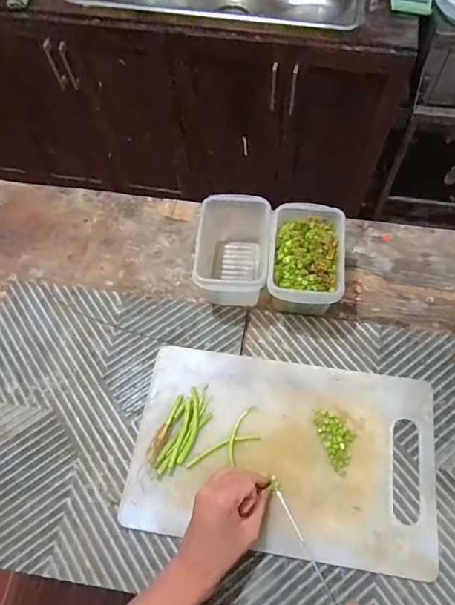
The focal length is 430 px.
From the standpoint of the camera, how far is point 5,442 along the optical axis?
1.980 feet

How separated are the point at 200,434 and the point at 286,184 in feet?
3.748

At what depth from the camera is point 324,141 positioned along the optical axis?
1.342m

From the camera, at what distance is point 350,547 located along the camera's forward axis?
0.514 m

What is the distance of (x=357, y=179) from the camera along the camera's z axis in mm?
1451

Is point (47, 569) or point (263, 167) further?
point (263, 167)

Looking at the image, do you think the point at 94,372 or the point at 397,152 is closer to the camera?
the point at 94,372

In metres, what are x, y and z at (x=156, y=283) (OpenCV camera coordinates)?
(-0.118, -0.030, 0.718)

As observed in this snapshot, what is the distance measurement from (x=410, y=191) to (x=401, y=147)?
0.765 feet

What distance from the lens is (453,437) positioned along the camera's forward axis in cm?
56.9

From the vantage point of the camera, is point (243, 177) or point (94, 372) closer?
point (94, 372)

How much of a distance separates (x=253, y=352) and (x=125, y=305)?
8.61 inches

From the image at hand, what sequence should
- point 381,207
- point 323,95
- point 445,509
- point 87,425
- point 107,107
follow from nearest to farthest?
point 445,509 → point 87,425 → point 323,95 → point 107,107 → point 381,207

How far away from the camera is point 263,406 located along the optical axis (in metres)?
0.599

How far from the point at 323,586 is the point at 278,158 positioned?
49.66 inches

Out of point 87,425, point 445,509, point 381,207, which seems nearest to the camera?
point 445,509

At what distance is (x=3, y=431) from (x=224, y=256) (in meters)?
0.422

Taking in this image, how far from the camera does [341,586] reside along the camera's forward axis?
19.67 inches

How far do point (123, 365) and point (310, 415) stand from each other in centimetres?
28.5

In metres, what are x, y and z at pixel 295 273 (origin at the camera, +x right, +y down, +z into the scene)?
(0.098, -0.041, 0.613)

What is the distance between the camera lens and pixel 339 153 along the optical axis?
54.05 inches

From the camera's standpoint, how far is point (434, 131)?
4.803 feet

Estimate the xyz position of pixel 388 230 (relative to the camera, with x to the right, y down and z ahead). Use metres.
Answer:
(0.272, -0.120, 0.722)
